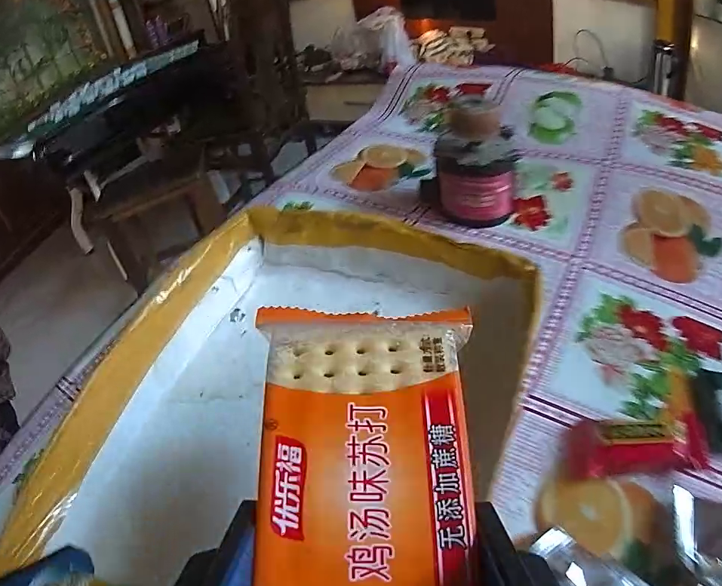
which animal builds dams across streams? The beaver
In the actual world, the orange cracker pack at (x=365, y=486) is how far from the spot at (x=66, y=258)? 2489 mm
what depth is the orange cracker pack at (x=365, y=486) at 104 mm
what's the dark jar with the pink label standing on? It's standing on the table covered with the fruit and flower print cloth.
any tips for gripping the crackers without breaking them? Use a light, even grip on the wrapper, since squeezing hard could crush what's inside.
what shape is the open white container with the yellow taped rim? Roughly rectangular, like a shallow box
